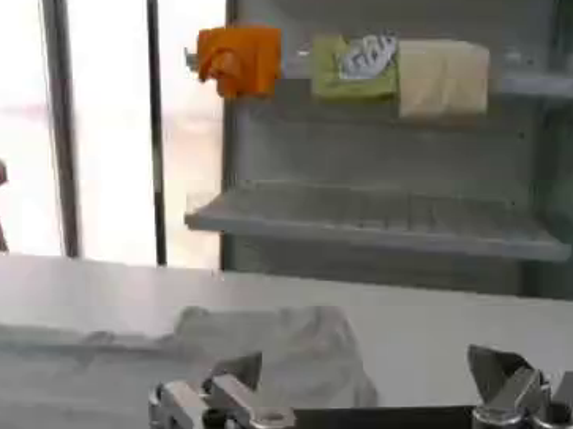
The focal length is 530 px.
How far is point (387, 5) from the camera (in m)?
1.46
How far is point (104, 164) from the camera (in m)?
1.88
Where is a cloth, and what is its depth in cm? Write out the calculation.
Pixel: (442, 63)
Edges: (400, 78), (486, 78)
Span in pixels = 486 − 400 = 86 px
Physical span ≈ 18.5 cm
Depth = focal length × physical span ÷ span in pixels = 530 × 18.5 ÷ 86 = 114.0 cm
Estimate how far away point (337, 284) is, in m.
0.69
